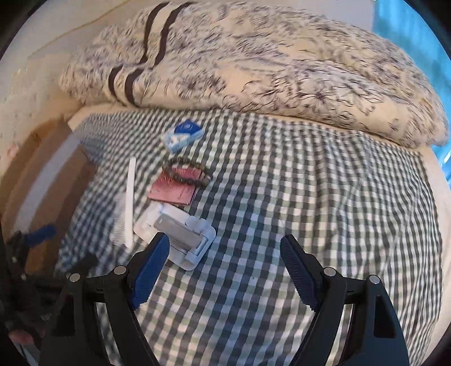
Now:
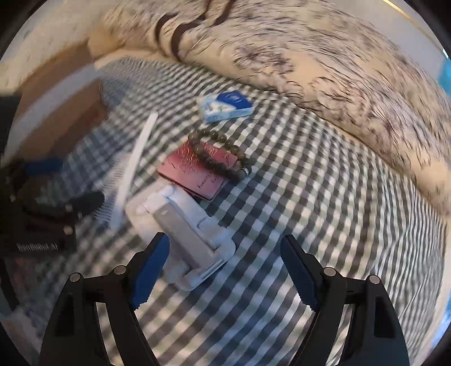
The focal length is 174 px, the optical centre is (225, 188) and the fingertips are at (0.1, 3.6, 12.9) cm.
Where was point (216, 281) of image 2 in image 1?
[209, 257]
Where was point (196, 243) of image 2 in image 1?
[187, 235]
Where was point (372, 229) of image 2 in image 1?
[325, 183]
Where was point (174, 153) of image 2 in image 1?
[156, 182]
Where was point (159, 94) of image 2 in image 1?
[131, 141]
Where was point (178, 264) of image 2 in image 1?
[178, 252]
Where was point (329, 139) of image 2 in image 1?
[269, 129]
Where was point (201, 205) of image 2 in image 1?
[184, 210]
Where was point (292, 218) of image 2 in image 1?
[250, 197]
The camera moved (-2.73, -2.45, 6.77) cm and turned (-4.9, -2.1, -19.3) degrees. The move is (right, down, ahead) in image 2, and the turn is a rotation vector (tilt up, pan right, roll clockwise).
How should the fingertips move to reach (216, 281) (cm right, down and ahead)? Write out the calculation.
Match in image 1: (209, 257)
Lens distortion: too large to triangulate
Estimated depth: about 13.5 cm
Right of the camera: about -0.7 cm
Down from the camera: about 8.0 cm
Offset = (right, down, depth) - fingertips = (-0.7, 8.0, 13.5) - (0.1, 3.6, 12.9) = (-0.8, 4.4, 0.6) cm
Between the fingers? no
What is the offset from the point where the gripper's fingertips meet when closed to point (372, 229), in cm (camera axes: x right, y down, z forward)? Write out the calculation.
Match in image 1: (325, 183)
Lens distortion: too large to triangulate
Estimated depth: about 14.8 cm
Right of the camera: about 17.6 cm
Down from the camera: about 4.8 cm
Offset = (right, down, depth) - fingertips = (17.6, 4.8, 14.8) - (0.1, 3.6, 12.9) = (17.5, 1.2, 1.9) cm
Between the fingers? no
